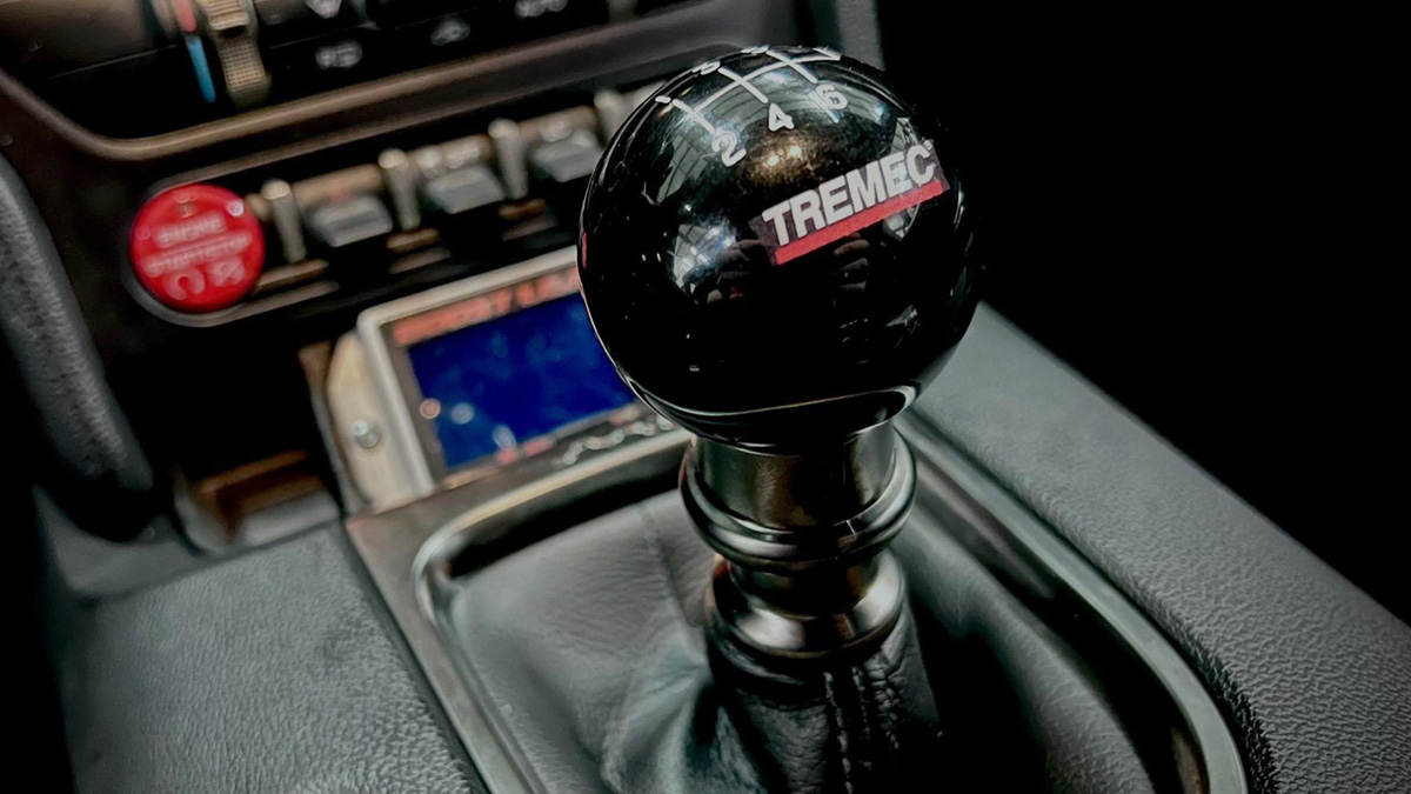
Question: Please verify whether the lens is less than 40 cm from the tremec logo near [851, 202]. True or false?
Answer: True

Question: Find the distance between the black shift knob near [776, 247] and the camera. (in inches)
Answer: Roughly 8.8 in from the viewpoint.

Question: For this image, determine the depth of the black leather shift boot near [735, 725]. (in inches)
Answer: Roughly 11.1 in.

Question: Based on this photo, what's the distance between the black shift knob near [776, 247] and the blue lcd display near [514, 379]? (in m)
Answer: Approximately 0.135 m.

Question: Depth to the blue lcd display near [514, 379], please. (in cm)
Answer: I'd say 35.0 cm.

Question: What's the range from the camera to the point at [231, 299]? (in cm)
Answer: Estimated at 33.0 cm.

